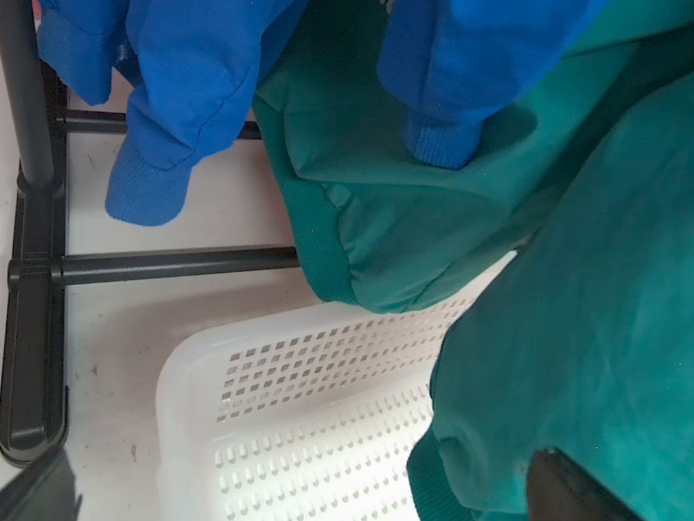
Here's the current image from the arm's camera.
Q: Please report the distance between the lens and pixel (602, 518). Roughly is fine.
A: ~79 mm
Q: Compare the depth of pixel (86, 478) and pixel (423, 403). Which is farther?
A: Pixel (423, 403)
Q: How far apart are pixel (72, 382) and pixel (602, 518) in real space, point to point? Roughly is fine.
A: ~342 mm
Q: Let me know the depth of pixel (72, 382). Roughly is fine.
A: ~321 mm
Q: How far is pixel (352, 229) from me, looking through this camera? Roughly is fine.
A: ~272 mm
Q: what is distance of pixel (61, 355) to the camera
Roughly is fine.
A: ~303 mm
